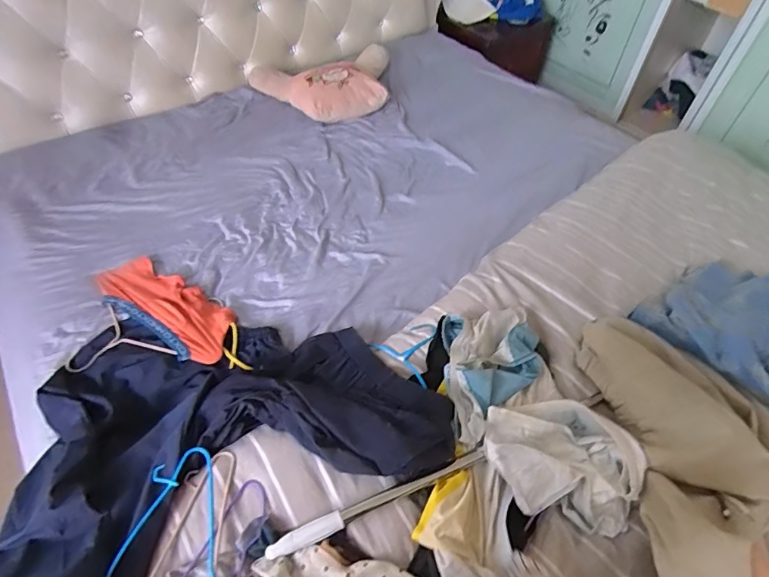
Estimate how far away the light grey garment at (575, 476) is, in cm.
69.1
